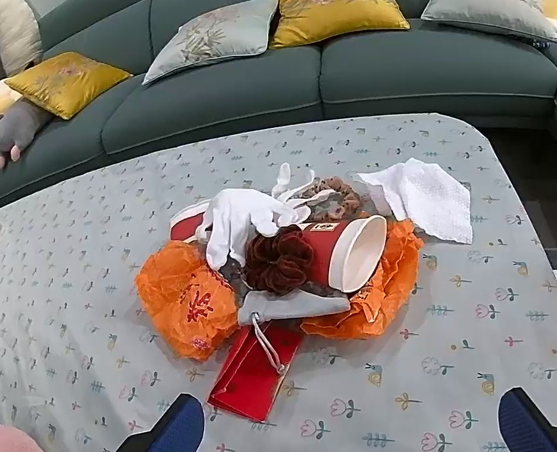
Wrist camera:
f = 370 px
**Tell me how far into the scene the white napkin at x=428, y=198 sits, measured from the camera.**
391 mm

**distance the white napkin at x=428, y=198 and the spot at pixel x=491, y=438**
266 mm

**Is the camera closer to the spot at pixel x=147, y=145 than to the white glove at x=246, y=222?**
no

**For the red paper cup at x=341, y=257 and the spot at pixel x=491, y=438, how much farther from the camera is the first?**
103 mm

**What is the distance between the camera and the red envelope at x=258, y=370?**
309 mm

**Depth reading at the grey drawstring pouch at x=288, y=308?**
312 mm

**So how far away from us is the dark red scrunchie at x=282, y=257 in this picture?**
335 mm

